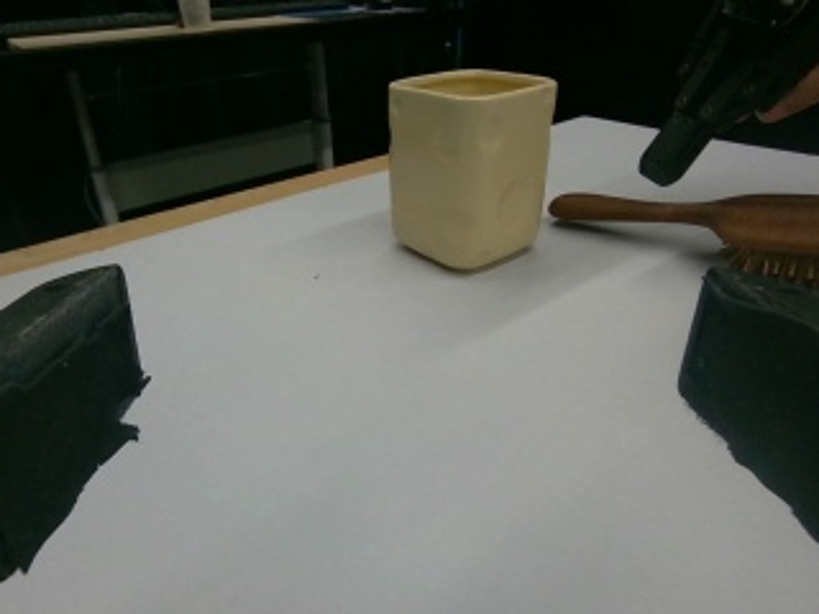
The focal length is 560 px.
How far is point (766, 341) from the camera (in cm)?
7.7
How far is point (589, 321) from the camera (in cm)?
30.6
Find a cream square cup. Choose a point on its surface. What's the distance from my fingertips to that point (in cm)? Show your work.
Where the fingertips would meet: pixel (421, 338), depth ≈ 11.2 cm
Cream square cup: pixel (472, 116), depth ≈ 30.0 cm
Ahead = object depth - fingertip depth = 30.0 - 11.2 = 18.8 cm
Right of the fingertips ≈ 4.5 cm
Down from the fingertips ≈ -10.9 cm
Straight-line distance = sqrt(ahead^2 + right^2 + down^2) = sqrt(18.8^2 + 4.5^2 + (-10.9)^2) = 22.2 cm
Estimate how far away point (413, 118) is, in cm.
32.7
